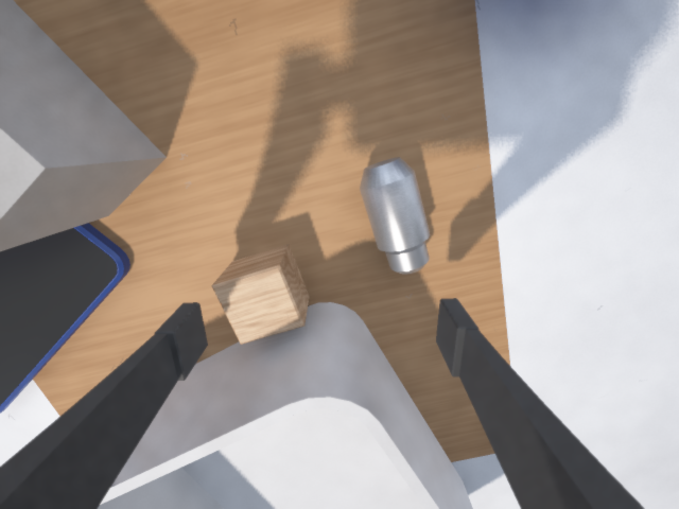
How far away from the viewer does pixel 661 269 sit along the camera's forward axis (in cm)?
16.5

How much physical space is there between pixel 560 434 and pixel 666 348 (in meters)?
0.186

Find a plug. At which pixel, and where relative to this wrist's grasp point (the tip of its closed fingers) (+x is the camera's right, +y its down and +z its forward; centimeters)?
[396, 213], offset (3.0, -4.4, 0.0)

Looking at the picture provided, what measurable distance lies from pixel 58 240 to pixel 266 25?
0.430 ft

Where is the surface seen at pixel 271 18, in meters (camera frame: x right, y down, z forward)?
(-0.027, -0.093, 0.124)

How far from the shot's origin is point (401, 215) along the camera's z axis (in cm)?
12.7

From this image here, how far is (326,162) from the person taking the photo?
14.2 cm

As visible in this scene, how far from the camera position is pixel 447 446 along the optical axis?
7.96 inches

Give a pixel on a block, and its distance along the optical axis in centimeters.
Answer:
(263, 294), 13.1 centimeters

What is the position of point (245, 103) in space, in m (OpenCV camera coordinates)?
(-0.040, -0.064, 0.134)

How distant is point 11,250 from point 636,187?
0.294 meters

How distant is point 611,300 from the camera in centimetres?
17.1

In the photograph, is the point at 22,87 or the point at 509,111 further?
the point at 509,111

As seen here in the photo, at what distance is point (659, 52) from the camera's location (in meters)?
0.132

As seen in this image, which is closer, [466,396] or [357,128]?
[357,128]

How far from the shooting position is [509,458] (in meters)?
0.077

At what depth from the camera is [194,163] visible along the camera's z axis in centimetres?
14.1

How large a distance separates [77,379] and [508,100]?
26.5 cm
